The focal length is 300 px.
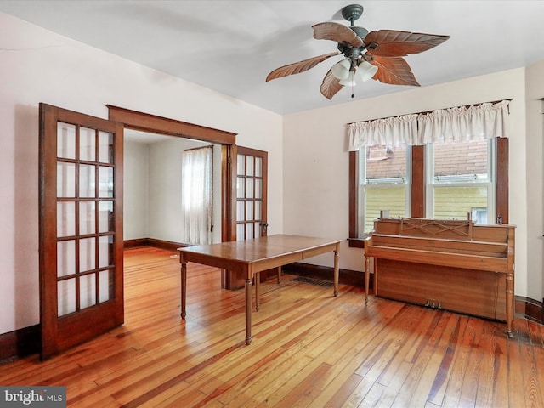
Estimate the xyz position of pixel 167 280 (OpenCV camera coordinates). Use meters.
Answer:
(-1.65, 1.21, 4.64)

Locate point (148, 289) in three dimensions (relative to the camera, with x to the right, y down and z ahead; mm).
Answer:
(-1756, 1213, 4195)

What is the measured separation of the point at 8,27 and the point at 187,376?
3.03 metres

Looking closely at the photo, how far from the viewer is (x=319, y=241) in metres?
3.72

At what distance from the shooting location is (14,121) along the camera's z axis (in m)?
2.38

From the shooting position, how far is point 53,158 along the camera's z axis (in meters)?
2.40

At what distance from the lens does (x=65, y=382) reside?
2.04 metres

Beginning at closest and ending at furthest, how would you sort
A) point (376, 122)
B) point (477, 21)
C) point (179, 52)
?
point (477, 21), point (179, 52), point (376, 122)

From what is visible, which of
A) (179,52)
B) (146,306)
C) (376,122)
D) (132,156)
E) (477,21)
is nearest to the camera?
(477,21)

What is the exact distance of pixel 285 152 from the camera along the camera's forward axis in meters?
5.25

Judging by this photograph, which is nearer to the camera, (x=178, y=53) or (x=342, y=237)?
(x=178, y=53)

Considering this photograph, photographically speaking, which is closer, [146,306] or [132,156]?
[146,306]

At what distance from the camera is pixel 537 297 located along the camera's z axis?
3131 millimetres

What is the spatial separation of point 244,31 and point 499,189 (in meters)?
3.24

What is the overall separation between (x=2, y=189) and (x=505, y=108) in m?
4.91

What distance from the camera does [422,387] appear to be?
2.03 m

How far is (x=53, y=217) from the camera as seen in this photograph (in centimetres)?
238

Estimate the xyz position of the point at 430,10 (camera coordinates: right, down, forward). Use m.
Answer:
(1.22, -1.49, 2.27)

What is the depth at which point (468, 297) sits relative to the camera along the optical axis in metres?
3.27

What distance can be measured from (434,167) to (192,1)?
3.38 metres

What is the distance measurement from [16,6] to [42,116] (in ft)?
2.71

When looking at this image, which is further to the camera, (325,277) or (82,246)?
(325,277)

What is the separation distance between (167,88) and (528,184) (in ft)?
13.8
